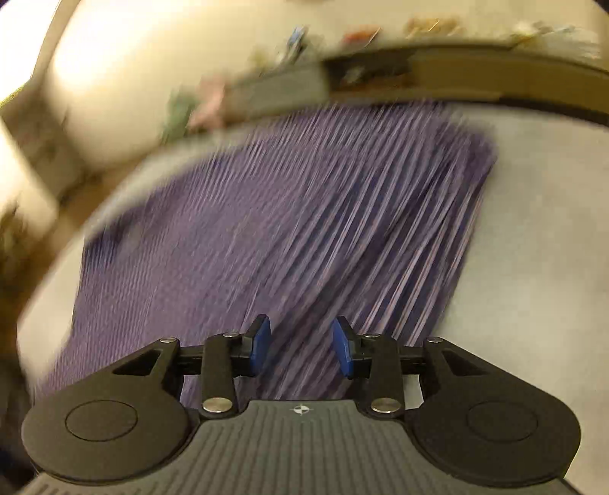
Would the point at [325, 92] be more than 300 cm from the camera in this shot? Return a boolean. false
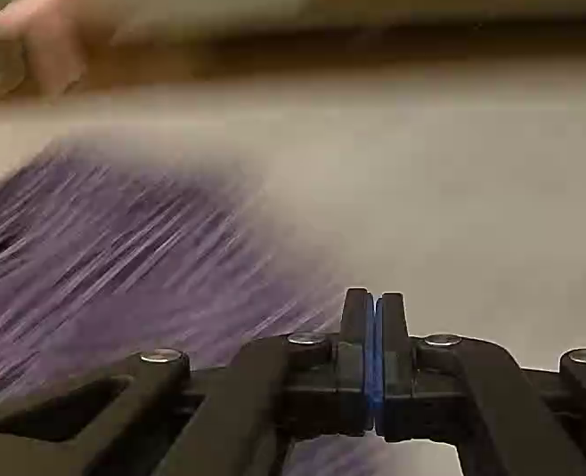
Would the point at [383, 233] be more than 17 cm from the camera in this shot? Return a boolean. true
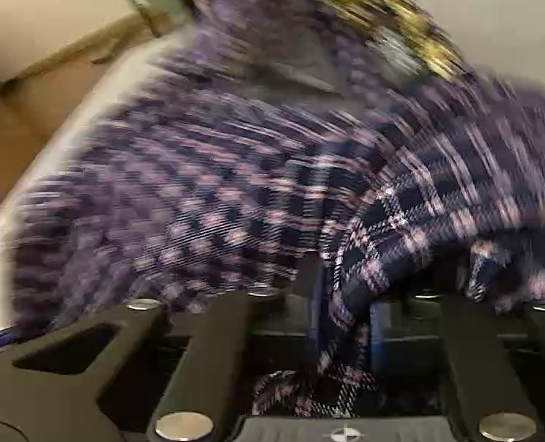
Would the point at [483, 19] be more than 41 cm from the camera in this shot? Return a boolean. false
